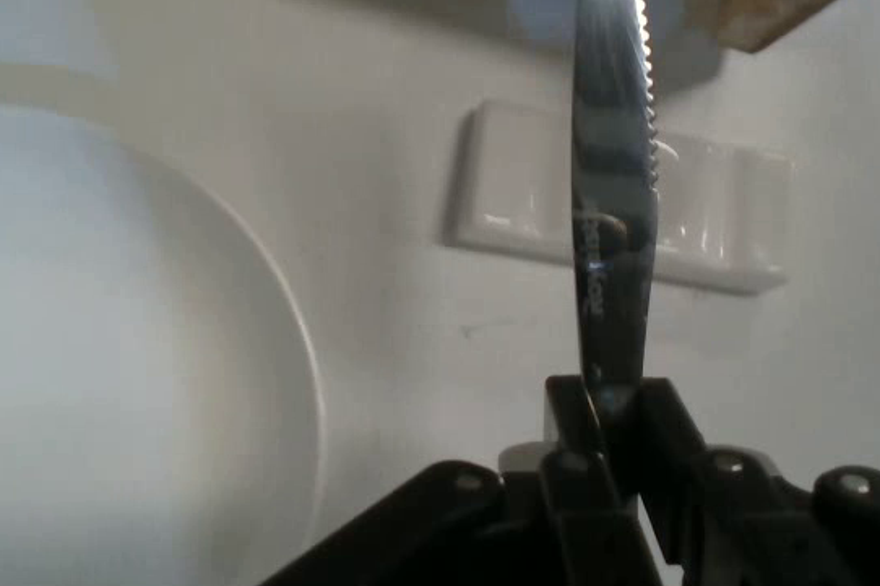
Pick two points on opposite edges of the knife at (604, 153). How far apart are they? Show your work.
True size ≈ 1.5 cm
Endpoints: (572, 153), (655, 153)
Size in pixels = 655 − 572 = 83 px
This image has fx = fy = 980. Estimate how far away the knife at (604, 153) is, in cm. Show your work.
Depth = focal length × true size / size in pixels = 980 × 1.5 / 83 = 17.7 cm
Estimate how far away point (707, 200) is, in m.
0.301
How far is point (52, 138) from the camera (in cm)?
27.5
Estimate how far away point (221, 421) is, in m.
0.293
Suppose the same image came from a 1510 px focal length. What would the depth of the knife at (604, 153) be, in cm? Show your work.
Depth = focal length × true size / size in pixels = 1510 × 1.5 / 83 = 27.3 cm
